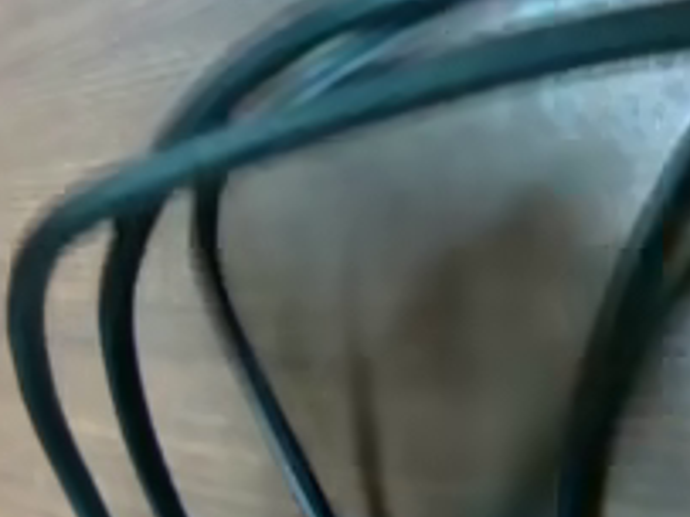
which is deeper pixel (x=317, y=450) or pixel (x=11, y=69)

Pixel (x=11, y=69).

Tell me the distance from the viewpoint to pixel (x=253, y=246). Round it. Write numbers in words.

Seventeen centimetres.

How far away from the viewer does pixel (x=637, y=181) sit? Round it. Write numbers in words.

Twelve centimetres.

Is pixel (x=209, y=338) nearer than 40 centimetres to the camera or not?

Yes.

